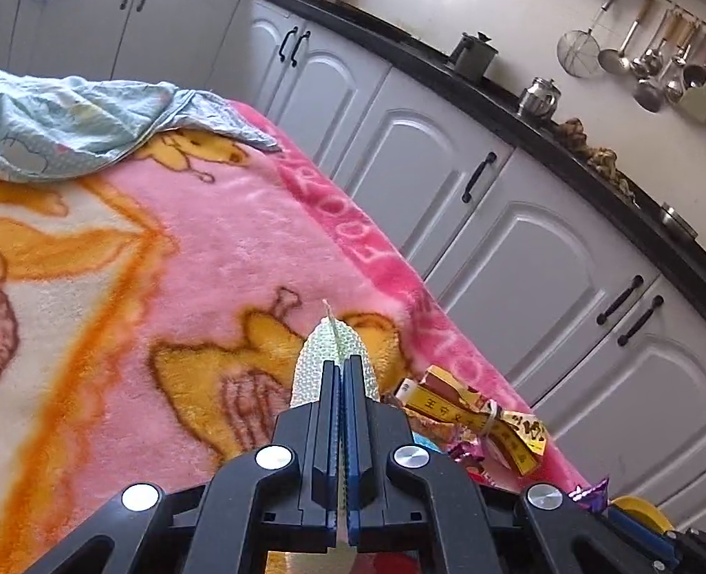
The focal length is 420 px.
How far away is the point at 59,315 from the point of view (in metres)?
0.219

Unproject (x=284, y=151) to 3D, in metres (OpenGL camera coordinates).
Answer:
(-0.092, 0.183, -0.550)

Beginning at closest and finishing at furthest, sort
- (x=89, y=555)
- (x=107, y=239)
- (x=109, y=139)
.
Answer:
(x=89, y=555)
(x=107, y=239)
(x=109, y=139)

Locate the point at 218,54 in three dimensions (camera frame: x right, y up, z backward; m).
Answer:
(-0.530, 0.924, -1.446)

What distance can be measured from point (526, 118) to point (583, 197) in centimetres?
45.4

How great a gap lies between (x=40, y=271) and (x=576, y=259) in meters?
0.843

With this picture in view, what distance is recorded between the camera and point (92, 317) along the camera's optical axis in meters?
0.233

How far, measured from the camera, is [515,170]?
816mm

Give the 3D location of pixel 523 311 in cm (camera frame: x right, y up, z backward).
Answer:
(36.6, -5.3, -85.5)

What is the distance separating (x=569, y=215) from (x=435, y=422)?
2.103ft

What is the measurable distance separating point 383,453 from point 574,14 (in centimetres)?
155.4

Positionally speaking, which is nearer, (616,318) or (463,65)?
(616,318)

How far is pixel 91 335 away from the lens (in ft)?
0.731

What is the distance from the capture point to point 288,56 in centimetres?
120.8

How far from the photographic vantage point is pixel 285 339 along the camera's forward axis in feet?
0.995

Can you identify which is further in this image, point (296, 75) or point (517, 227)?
point (296, 75)

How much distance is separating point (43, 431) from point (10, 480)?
0.034 metres

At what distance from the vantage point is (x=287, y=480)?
3.02 inches

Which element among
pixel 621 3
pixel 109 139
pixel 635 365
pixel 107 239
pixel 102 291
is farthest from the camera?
pixel 621 3

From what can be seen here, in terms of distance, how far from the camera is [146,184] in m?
0.359

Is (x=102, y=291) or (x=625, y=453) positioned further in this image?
(x=625, y=453)

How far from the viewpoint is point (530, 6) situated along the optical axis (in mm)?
1160

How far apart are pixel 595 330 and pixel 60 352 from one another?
856 mm
